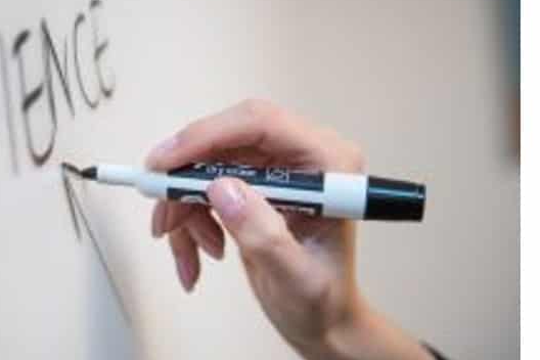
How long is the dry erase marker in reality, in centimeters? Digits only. 13.0
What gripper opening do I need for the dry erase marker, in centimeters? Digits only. 1.4
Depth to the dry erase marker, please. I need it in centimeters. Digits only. 33.4
